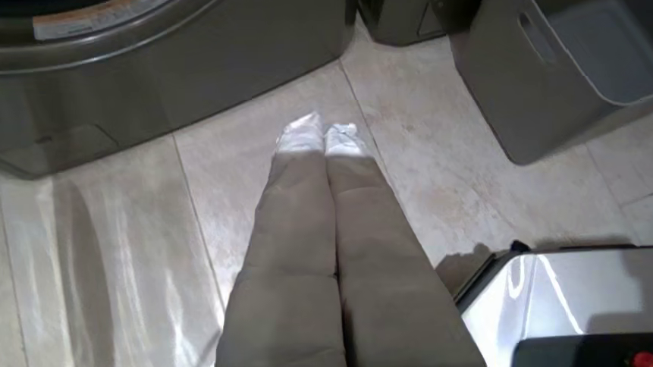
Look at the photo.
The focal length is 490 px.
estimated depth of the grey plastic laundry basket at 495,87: 79 centimeters
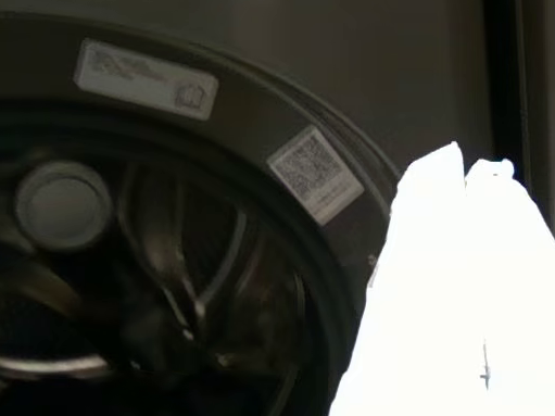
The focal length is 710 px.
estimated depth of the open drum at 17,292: 96 centimeters
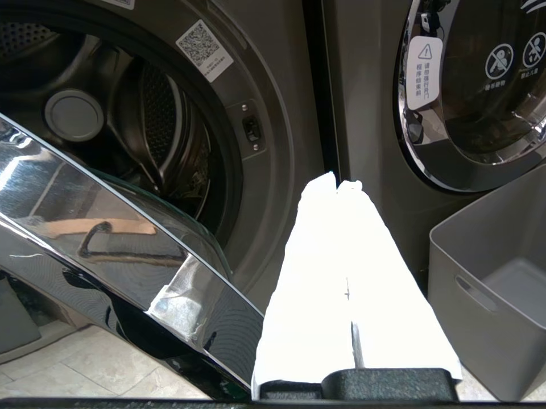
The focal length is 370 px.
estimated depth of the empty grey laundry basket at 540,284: 84 centimeters
